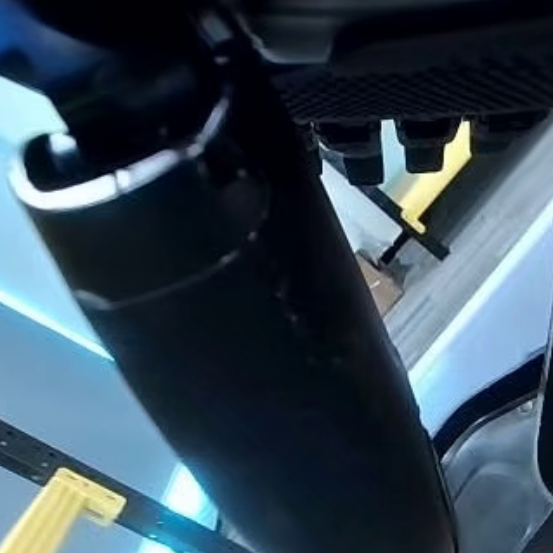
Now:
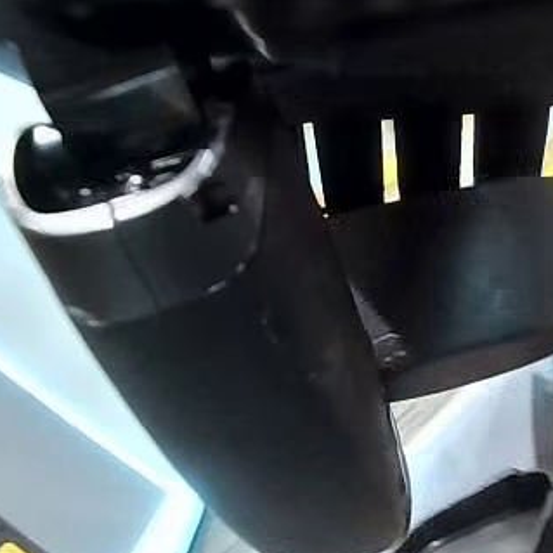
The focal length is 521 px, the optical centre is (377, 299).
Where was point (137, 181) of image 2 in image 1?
moved
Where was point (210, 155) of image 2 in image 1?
moved
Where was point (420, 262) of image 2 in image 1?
moved
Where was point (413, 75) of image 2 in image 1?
on the gripper
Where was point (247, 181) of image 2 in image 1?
on the gripper
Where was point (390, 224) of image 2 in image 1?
moved
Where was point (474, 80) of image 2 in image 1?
on the gripper
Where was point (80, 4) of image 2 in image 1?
on the gripper
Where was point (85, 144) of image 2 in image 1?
on the gripper
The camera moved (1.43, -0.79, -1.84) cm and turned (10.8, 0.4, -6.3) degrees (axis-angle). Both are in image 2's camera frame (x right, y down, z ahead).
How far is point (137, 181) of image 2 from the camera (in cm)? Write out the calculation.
Same point in image 1: it moved, so can't triangulate
Estimated depth ≈ 5.3 cm
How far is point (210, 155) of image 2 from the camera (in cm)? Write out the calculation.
Same point in image 1: it moved, so can't triangulate
Estimated depth ≈ 5.3 cm
